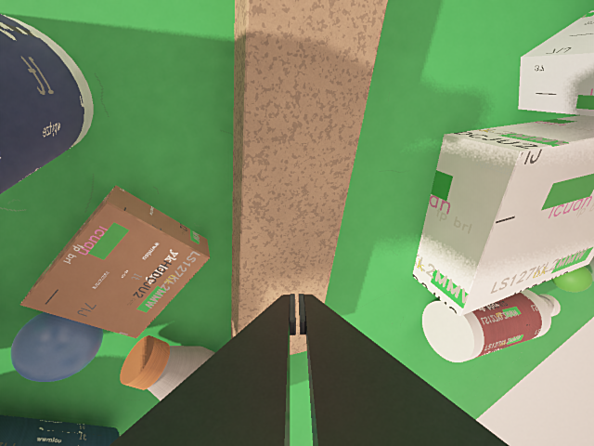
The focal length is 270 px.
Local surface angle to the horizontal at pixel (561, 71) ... 90 deg
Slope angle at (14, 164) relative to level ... 90 deg
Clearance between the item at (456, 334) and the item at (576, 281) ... 3.4 centimetres
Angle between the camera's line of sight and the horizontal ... 55 deg
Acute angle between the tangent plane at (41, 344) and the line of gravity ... 42 deg
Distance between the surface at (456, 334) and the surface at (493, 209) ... 16.6 centimetres
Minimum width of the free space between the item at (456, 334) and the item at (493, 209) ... 3.4 centimetres
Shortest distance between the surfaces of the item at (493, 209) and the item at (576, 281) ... 10.8 centimetres
